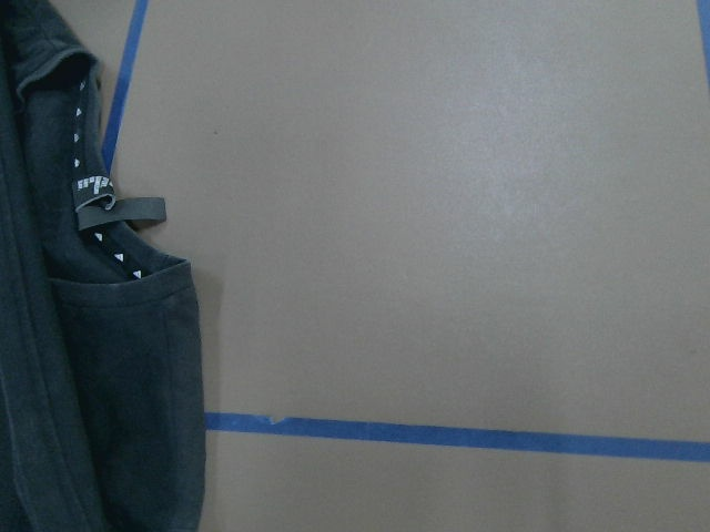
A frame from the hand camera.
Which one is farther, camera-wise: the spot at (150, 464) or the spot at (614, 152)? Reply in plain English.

the spot at (614, 152)

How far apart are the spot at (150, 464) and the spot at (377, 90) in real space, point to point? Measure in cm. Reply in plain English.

Roughly 26.7 cm.

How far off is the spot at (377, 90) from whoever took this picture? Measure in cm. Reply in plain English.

The camera is 34.6 cm from the spot at (377, 90).

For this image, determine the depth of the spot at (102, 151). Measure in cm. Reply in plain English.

Its depth is about 35.3 cm.

